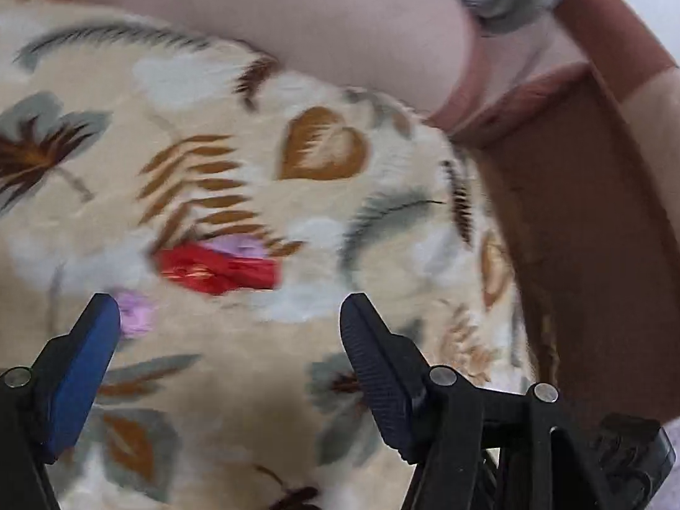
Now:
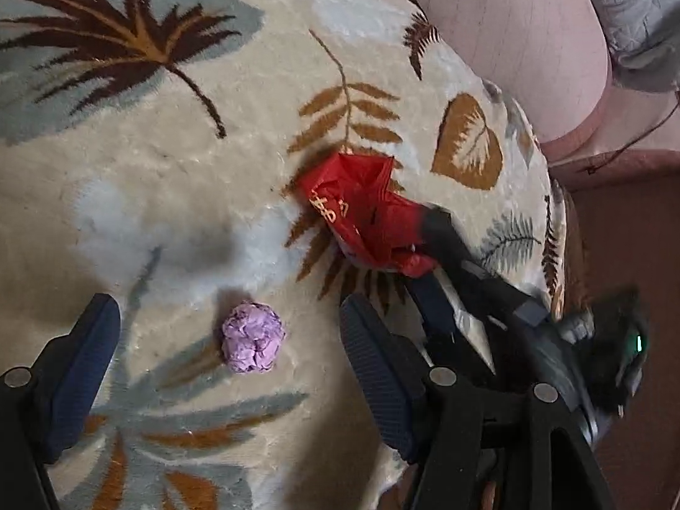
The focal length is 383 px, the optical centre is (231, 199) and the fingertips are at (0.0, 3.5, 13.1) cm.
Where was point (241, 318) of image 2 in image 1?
[125, 303]
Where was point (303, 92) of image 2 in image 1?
[144, 158]
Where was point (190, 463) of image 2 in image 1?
[119, 408]
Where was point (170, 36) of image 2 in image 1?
[49, 149]
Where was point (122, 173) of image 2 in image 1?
[32, 231]
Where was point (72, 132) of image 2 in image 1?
[4, 217]
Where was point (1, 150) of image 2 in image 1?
out of view
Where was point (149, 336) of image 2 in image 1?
[64, 320]
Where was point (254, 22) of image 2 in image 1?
[104, 121]
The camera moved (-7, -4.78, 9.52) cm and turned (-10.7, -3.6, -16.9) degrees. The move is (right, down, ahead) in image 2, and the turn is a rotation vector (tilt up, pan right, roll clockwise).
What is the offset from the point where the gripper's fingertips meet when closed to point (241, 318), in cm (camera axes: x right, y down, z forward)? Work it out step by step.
In image 1: (125, 303)
Lens distortion: small
Corrected for the turn = (125, 303) rotated by (10.7, 3.6, 16.9) degrees = (138, 199)
Disparity in y = 199 − 318 = -119 px
Pixels from centre = 199 − 199 = 0 px
Depth = (focal length × move down − pixels from centre × move ahead) / disparity = (383 × (-4.78) − 0 × 9.52) / (-119) = (-1830.74 − 0) / (-119) = -1830.74 / (-119) = 15.4 cm
Right of the camera ≈ 0.4 cm
Down from the camera ≈ 5.0 cm
Offset = (right, down, depth) − fingertips = (0.4, 5.0, 15.4) − (0.0, 3.5, 13.1) = (0.4, 1.5, 2.3) cm
Is that point where the fingertips would close? no
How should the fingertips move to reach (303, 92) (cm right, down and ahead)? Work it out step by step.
In image 1: (144, 158)
Lens distortion: small
Corrected for the turn = (144, 158) rotated by (10.7, 3.6, 16.9) degrees = (192, 64)
Disparity in x = 192 − 303 = -111 px
Pixels from centre = 192 − 231 = -39 px
Depth = (focal length × move right − pixels from centre × move ahead) / disparity = (383 × (-7) − (-39) × 9.52) / (-111) = (-2681 − (-371.28)) / (-111) = -2309.72 / (-111) = 20.8 cm
Right of the camera ≈ 4.1 cm
Down from the camera ≈ -6.0 cm
Offset = (right, down, depth) − fingertips = (4.1, -6.0, 20.8) − (0.0, 3.5, 13.1) = (4.1, -9.5, 7.7) cm
Is that point where the fingertips would close? no
